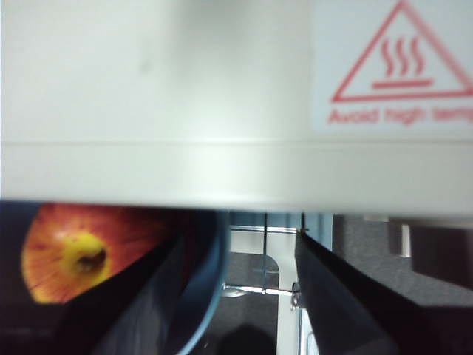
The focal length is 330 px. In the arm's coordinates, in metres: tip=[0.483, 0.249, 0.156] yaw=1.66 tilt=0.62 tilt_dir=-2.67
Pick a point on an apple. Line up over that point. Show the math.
Apple: pixel (77, 244)
Spot straight below the gripper: (284, 242)
Error right in the picture ~ -0.063 m
Error up in the picture ~ -0.002 m
Picture right, in the arm's axes = (cos(yaw), sin(yaw)) = (cos(1.66), sin(1.66)) = (-0.089, 0.996)
Picture up, in the arm's axes = (-sin(yaw), cos(yaw)) = (-0.996, -0.089)
Move = error right * picture right + error up * picture up = -0.063 * (-0.089, 0.996) + (-0.002) * (-0.996, -0.089) = (0.008, -0.063) m
Goal = tip + move = (0.483, 0.249) + (0.008, -0.063) = (0.491, 0.186) m
Distance to move = sqrt(0.008**2 + (-0.063)**2) = 0.064 m
Lined up to begin with (within 0.02 m)? 0.064 >= 0.02, so no
